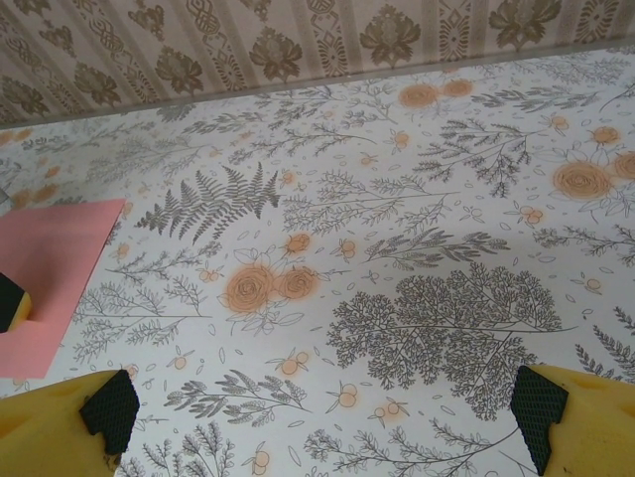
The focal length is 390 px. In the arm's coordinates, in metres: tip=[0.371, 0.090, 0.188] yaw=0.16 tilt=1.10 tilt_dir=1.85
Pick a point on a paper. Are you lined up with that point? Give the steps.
Paper: at (52, 245)
Where the gripper would land if lowered straight down: (394, 469)
Offset right in the image ≈ -0.340 m
Offset up in the image ≈ 0.221 m
Image right, in the arm's axes = (cos(yaw), sin(yaw)) = (cos(0.16), sin(0.16)) = (0.987, 0.159)
Image up, in the arm's axes = (-sin(yaw), cos(yaw)) = (-0.159, 0.987)
Move = offset right × image right + offset up × image up = -0.340 × (0.987, 0.159) + 0.221 × (-0.159, 0.987) = (-0.371, 0.164) m
New position = tip + move = (0.371, 0.090) + (-0.371, 0.164) = (0.000, 0.254) m
Distance to move = √((-0.371)² + 0.164²) = 0.406 m
Lined up (within 0.02 m)? 0.406 ≥ 0.02, so no
